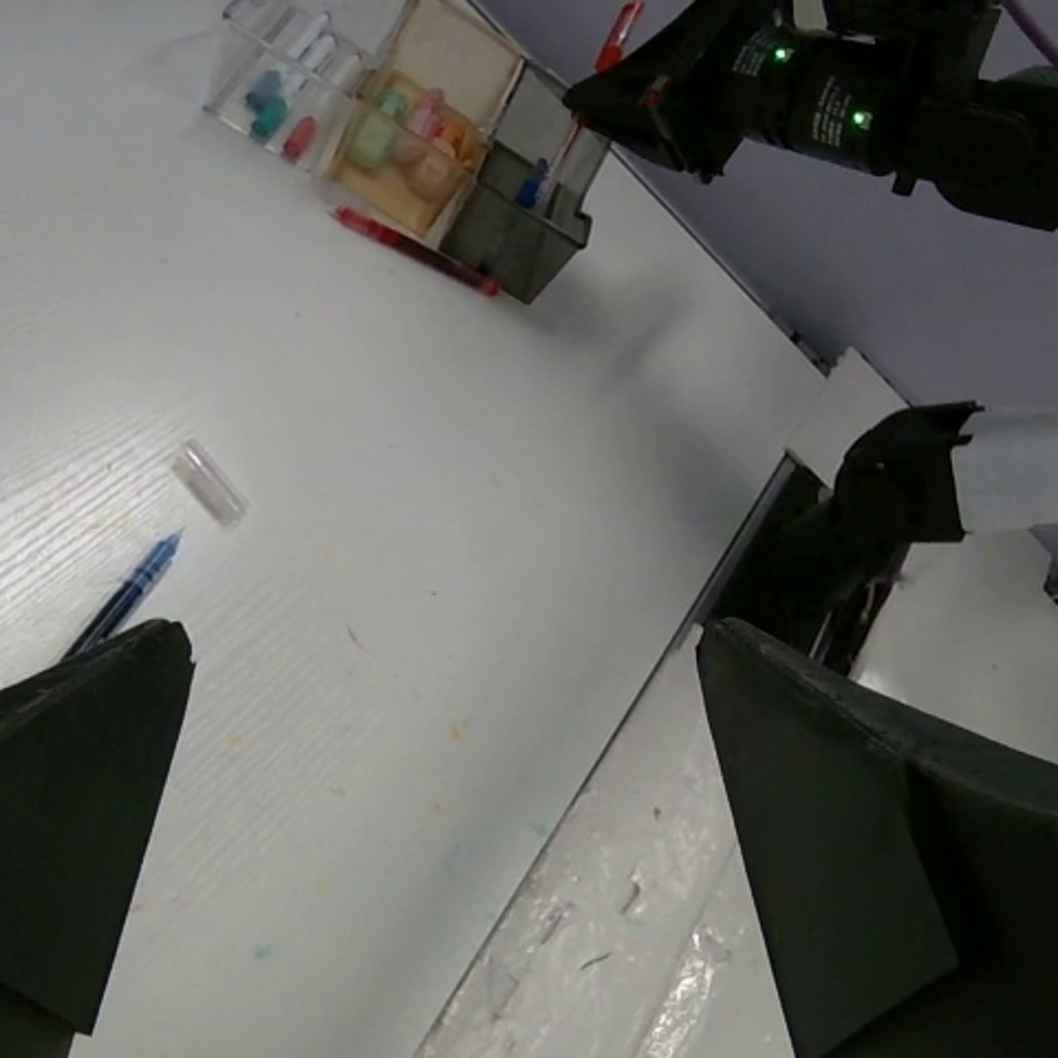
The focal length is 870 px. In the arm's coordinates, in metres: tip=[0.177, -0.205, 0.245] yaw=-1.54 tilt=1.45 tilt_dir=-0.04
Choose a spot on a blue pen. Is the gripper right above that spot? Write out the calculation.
Blue pen: at (120, 607)
Where the gripper would land: (174, 869)
Gap right in the picture ≈ -0.040 m
Gap up in the picture ≈ 0.100 m
Picture right, in the arm's axes = (cos(yaw), sin(yaw)) = (cos(-1.54), sin(-1.54)) = (0.031, -1.000)
Picture up, in the arm's axes = (-sin(yaw), cos(yaw)) = (1.000, 0.031)
Move = gap right × picture right + gap up × picture up = -0.040 × (0.031, -1.000) + 0.100 × (1.000, 0.031) = (0.099, 0.043) m
New position = tip + move = (0.177, -0.205) + (0.099, 0.043) = (0.276, -0.162) m
Length of the move = √(0.099² + 0.043²) = 0.108 m
Lined up (within 0.02 m)? 0.108 ≥ 0.02, so no
